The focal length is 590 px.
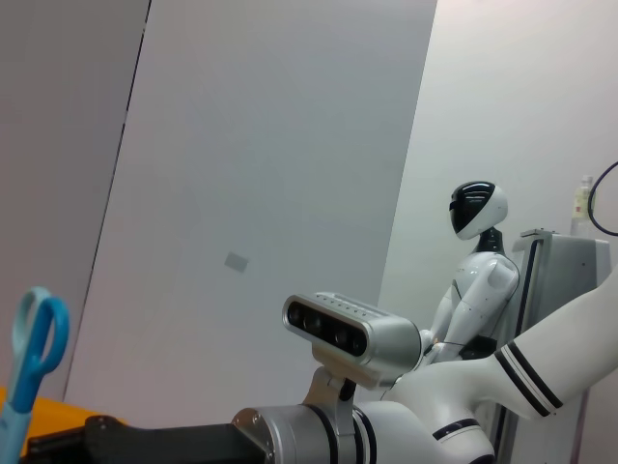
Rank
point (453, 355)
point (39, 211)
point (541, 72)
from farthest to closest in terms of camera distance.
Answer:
1. point (541, 72)
2. point (453, 355)
3. point (39, 211)

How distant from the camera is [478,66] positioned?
252.5 cm

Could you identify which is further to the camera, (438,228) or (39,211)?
(438,228)

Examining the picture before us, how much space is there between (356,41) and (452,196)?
135.4 cm

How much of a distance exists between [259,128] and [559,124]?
2056 mm

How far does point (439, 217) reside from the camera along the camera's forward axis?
8.381 ft

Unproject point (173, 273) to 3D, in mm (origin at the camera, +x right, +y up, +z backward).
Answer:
(-181, -54, -824)

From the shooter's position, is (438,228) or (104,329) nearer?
(104,329)

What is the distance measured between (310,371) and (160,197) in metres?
0.319

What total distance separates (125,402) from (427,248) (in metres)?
1.915

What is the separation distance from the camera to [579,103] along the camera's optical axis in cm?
250.0

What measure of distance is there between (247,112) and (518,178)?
1963 mm

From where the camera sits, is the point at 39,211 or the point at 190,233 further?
the point at 190,233

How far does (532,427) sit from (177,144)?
158.8 centimetres

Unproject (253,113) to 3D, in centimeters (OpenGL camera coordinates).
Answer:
(-6.9, 17.0, -82.6)

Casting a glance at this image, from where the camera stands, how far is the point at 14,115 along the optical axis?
60.6 centimetres

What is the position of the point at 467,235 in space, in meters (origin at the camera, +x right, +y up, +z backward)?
(0.573, -0.003, -2.049)

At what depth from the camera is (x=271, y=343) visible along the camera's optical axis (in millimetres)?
811

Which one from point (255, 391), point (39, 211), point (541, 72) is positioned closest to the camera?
point (39, 211)

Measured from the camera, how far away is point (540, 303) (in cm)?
188.4

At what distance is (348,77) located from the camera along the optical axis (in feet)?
2.694

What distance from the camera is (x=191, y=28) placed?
834mm

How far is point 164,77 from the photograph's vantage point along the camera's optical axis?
0.834 m
